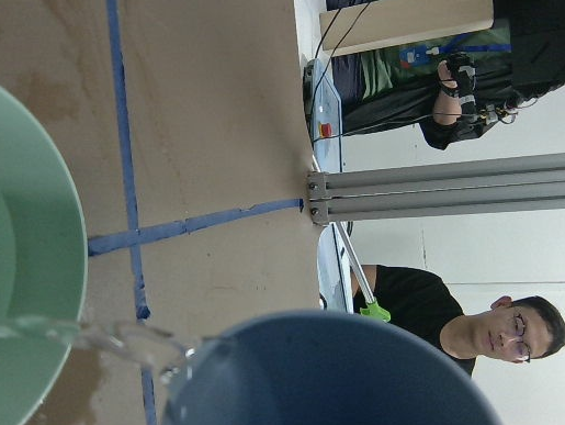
Which is nearer to us in this shot, pixel (x=124, y=56) or pixel (x=496, y=337)?
pixel (x=124, y=56)

What's the distance to pixel (x=244, y=65) from the camera position?
about 488 mm

If you measured from the camera, how much farther would pixel (x=249, y=168) be than pixel (x=196, y=252)?
about 108 mm

How far does the camera sit from pixel (x=7, y=38)?
about 221 mm

Depth reading at pixel (x=437, y=33)?
about 1225 mm

